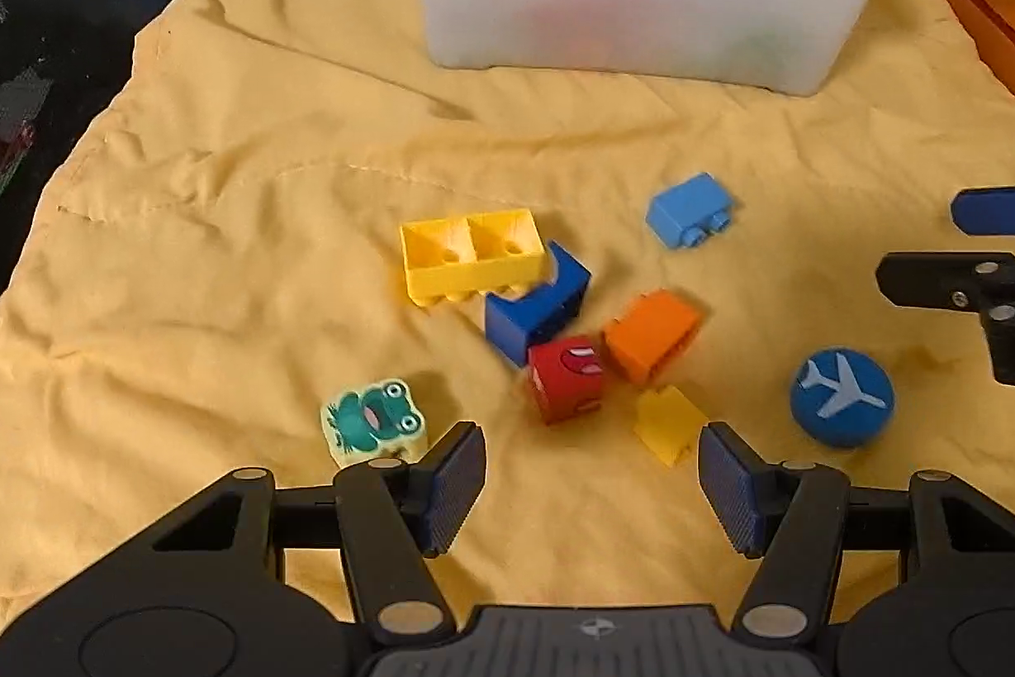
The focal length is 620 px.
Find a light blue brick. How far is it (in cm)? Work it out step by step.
Pixel: (690, 209)
Edge pixels: (676, 185), (706, 239)
Size in pixels = sqrt((706 - 676)^2 + (239 - 185)^2) = 62 px
Actual size: about 2.4 cm
Depth = focal length * actual size / size in pixels = 620 * 2.4 / 62 = 24.0 cm
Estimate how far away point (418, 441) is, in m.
0.17
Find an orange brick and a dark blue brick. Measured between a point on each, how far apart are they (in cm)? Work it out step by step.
Orange brick: at (652, 332), depth: about 20.2 cm
Dark blue brick: at (538, 310), depth: about 18.5 cm
Gap across the image: about 3.7 cm
Depth gap = 20.2 - 18.5 = 1.7 cm
Straight-line distance = sqrt(gap across the image^2 + depth gap^2) = sqrt(3.7^2 + 1.7^2) = 4.1 cm
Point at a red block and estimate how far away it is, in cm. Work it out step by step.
Pixel: (566, 379)
Edge pixels: (556, 338), (582, 412)
Size in pixels = sqrt((582 - 556)^2 + (412 - 338)^2) = 78 px
Actual size: about 2.4 cm
Depth = focal length * actual size / size in pixels = 620 * 2.4 / 78 = 19.1 cm
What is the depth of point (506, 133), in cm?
25.2
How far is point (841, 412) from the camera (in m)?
0.19
